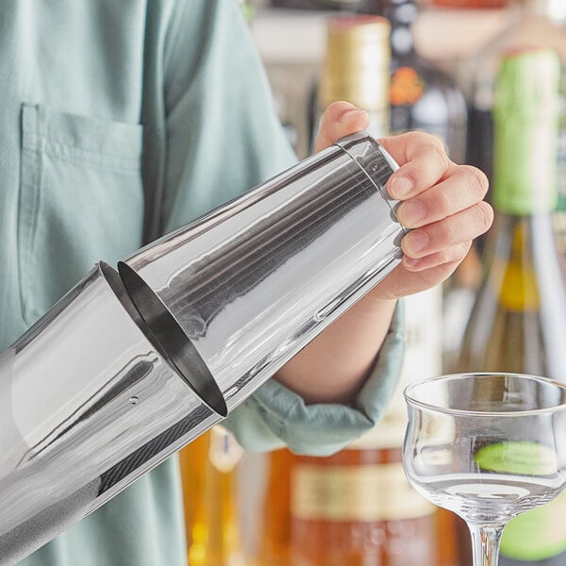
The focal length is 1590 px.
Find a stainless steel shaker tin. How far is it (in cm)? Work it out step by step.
Location: (274, 263)
Opposite edges: (184, 328), (393, 170)
Size in pixels = √((393 − 184)² + (328 − 170)²) = 262 px
Physical size ≈ 13.0 cm
Depth = focal length × physical size / size in pixels = 1590 × 13.0 / 262 = 78.9 cm
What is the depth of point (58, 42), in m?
1.007
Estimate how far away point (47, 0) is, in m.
1.004
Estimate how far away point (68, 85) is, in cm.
101.0
